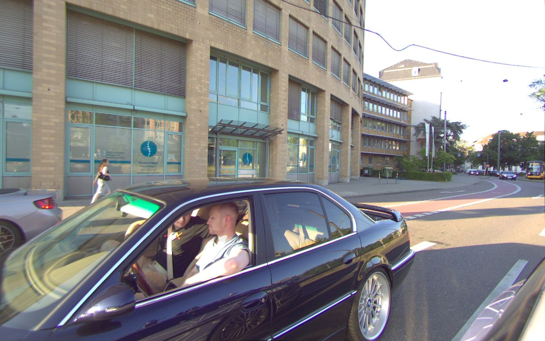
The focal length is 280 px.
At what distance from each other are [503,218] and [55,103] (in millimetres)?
15282

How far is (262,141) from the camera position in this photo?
16668 millimetres

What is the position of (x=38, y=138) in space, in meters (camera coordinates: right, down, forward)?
(-7.87, -0.95, 9.63)

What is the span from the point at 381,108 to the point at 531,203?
135ft

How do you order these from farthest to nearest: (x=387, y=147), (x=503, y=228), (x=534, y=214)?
(x=387, y=147)
(x=534, y=214)
(x=503, y=228)

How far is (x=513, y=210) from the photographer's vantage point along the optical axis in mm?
10793

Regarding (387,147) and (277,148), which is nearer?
(277,148)

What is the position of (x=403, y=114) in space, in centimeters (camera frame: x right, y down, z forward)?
(2753, -1043, 5781)

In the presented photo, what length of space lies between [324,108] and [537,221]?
14106 mm

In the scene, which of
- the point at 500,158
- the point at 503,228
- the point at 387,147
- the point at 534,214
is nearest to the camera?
the point at 503,228

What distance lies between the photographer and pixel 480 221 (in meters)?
8.20

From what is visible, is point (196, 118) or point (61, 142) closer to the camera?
point (61, 142)

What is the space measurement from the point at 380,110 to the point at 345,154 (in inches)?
1302

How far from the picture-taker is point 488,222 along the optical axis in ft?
26.8

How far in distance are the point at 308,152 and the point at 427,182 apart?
1648 centimetres

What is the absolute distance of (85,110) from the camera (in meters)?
11.0

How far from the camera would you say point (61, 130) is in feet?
32.8

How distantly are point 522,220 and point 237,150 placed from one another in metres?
11.9

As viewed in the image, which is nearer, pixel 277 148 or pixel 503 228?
pixel 503 228

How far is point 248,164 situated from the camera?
16.1 meters

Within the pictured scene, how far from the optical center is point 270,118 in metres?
17.0

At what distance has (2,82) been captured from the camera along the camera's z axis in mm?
9646

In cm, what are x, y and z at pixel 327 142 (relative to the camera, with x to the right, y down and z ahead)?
(442, -176, 2112)
